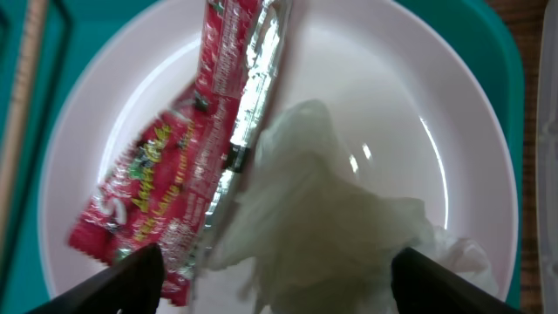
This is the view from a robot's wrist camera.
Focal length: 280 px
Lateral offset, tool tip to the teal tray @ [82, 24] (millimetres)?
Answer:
109 millimetres to the left.
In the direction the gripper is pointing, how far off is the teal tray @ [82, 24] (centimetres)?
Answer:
10.0 centimetres.
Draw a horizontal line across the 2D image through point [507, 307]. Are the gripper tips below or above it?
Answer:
Above.
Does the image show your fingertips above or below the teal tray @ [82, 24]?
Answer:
Below.
